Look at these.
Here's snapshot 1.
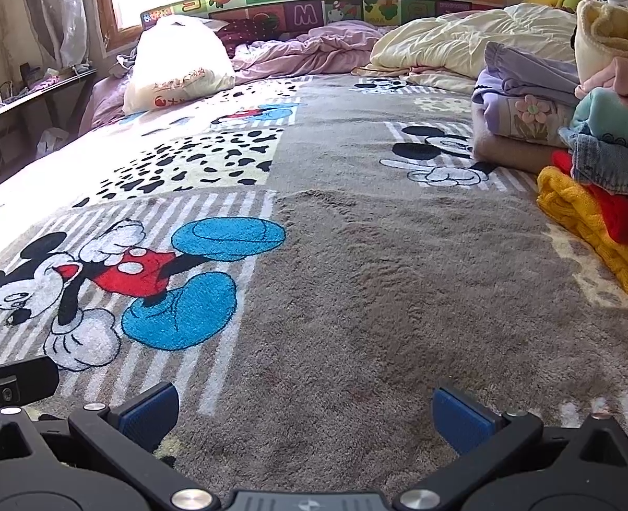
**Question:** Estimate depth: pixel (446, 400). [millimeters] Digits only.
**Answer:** 112

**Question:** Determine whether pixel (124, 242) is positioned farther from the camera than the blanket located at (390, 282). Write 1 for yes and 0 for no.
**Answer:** 1

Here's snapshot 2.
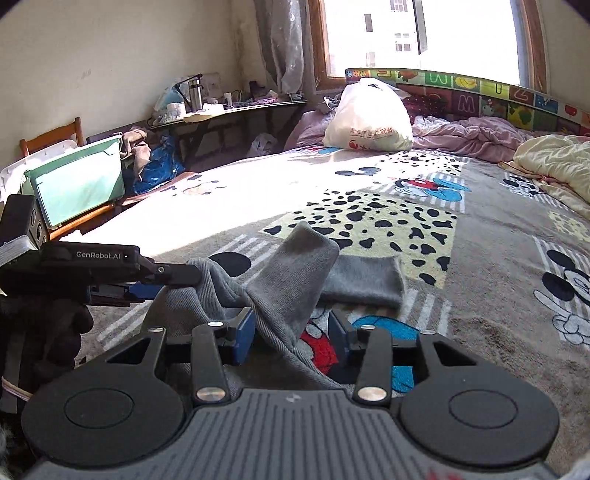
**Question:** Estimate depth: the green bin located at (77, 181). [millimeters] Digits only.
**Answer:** 880

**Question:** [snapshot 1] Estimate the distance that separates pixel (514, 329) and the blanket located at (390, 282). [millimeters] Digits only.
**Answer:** 96

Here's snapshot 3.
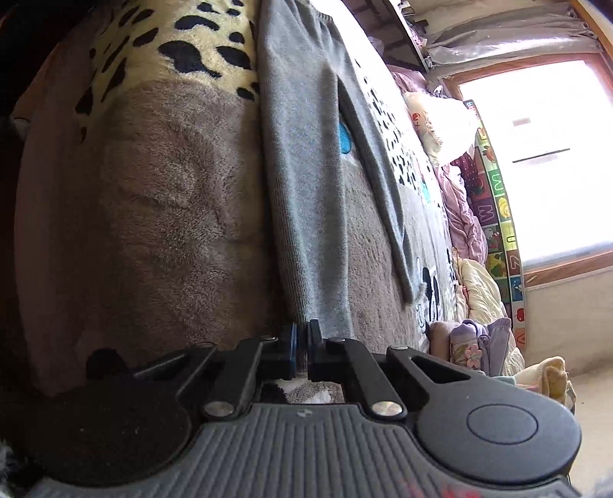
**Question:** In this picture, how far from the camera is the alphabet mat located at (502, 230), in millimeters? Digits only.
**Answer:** 1445

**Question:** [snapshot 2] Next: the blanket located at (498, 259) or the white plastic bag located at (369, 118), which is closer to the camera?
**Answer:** blanket

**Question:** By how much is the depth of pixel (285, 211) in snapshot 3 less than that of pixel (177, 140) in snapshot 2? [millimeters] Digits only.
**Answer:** 1108

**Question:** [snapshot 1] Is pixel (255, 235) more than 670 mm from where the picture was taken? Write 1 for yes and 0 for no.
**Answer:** 0

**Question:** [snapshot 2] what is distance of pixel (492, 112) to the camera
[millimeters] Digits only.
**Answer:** 1066

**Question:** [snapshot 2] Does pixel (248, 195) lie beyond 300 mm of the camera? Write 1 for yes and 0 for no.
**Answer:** 1

